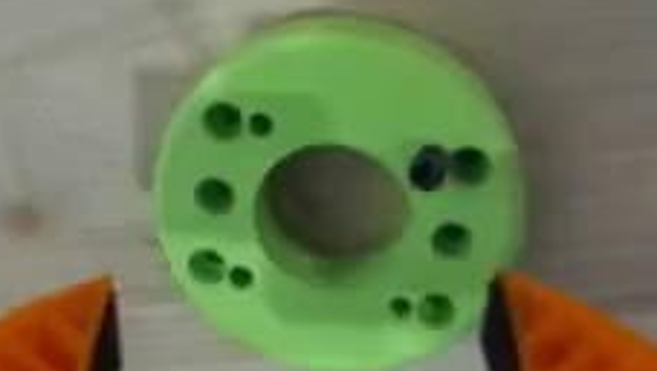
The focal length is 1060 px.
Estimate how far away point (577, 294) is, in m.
0.273
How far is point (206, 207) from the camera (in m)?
0.258
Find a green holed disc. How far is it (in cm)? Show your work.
Pixel: (342, 82)
Edges: (157, 192), (522, 192)
Size in pixels = 522 - 157 = 365 px
Physical size ≈ 8.7 cm
Depth = focal length × physical size / size in pixels = 1060 × 8.7 / 365 = 25.3 cm
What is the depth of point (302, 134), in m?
0.244
